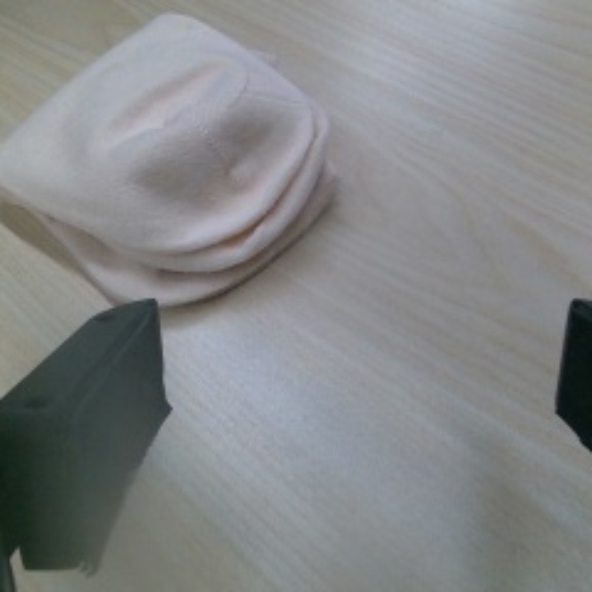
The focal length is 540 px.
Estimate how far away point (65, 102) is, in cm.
15.8
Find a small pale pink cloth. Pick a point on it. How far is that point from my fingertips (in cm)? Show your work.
Where the fingertips would meet: at (356, 336), depth: about 11.2 cm
Small pale pink cloth: at (164, 166), depth: about 13.6 cm
Ahead = object depth - fingertip depth = 13.6 - 11.2 = 2.4 cm
Right of the fingertips: about -4.7 cm
Down from the fingertips: about -4.2 cm
Distance = sqrt(ahead^2 + right^2 + down^2) = sqrt(2.4^2 + (-4.7)^2 + (-4.2)^2) = 6.7 cm
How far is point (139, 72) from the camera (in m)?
0.16
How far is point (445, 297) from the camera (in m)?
0.15
